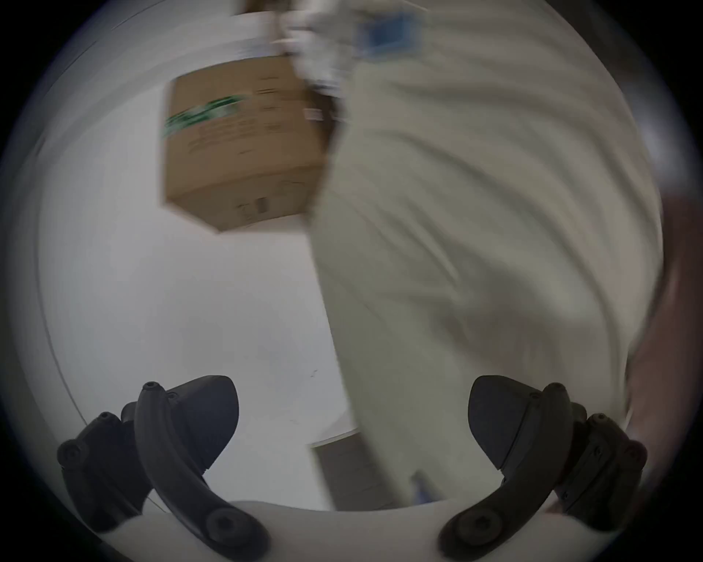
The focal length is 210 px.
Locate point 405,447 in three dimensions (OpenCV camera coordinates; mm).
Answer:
(167, 513, 493)

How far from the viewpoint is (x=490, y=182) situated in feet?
0.50

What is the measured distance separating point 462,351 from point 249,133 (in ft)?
2.30

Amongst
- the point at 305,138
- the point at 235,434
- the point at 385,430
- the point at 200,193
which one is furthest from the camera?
the point at 235,434

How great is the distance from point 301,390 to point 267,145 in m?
1.26

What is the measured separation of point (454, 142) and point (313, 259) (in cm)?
91.3

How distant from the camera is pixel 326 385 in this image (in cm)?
120.3

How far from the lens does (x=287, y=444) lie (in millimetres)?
1126

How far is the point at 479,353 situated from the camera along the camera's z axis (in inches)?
8.77

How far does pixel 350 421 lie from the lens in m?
1.28

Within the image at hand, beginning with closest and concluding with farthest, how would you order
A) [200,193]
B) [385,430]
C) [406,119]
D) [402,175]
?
[406,119], [402,175], [200,193], [385,430]

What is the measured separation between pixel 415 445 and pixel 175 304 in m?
1.26

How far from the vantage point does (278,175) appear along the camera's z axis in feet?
1.62

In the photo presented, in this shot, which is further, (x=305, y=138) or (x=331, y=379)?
(x=331, y=379)

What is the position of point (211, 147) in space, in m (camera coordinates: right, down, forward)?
(-0.385, -0.368, 0.405)

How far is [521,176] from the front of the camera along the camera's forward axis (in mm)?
121

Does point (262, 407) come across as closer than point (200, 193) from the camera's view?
No

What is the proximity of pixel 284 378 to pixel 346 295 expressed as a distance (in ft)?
2.59

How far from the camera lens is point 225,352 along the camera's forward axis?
986mm

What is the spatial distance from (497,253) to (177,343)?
1.39 m

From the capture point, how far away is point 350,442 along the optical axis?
1165 millimetres

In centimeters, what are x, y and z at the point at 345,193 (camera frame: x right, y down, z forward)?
(-1.4, -20.4, 45.2)

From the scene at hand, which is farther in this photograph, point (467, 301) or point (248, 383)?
point (248, 383)
